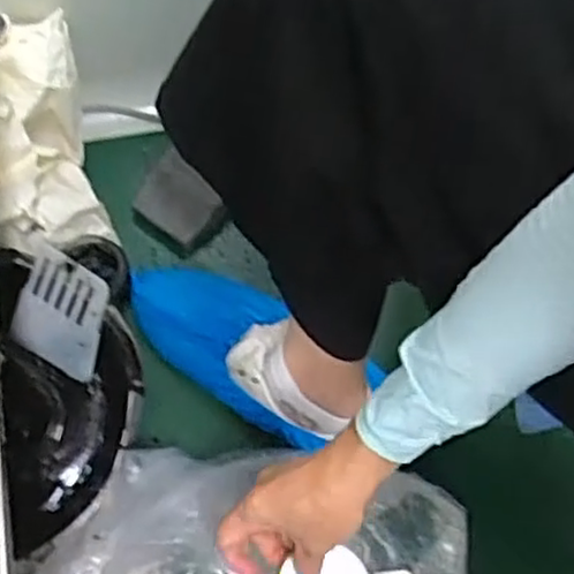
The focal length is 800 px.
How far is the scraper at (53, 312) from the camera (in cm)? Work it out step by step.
Opposite edges: (41, 242), (87, 383)
Actual size ≈ 12.9 cm
Size in pixels = √((87 - 41)² + (383 - 242)²) = 148 px
Distance from the camera = focal length × actual size / size in pixels = 800 × 12.9 / 148 = 69.7 cm
